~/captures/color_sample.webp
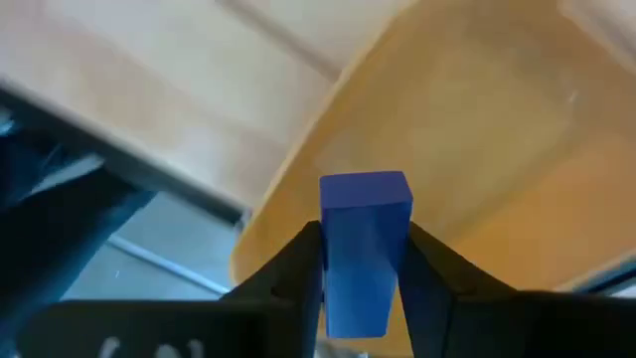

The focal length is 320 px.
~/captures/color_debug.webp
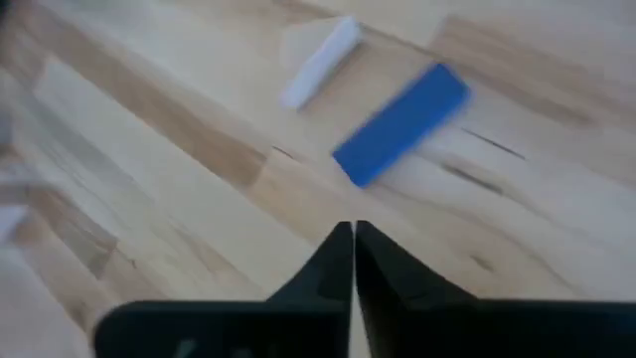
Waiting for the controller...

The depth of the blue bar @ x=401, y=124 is 170 mm.
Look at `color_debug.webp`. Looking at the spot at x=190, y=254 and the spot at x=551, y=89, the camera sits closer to the spot at x=551, y=89.
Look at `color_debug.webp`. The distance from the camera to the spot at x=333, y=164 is 196 mm.
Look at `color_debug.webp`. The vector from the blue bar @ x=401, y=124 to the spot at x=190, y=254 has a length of 170 mm.
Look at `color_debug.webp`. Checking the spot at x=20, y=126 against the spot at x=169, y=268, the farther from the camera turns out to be the spot at x=20, y=126.
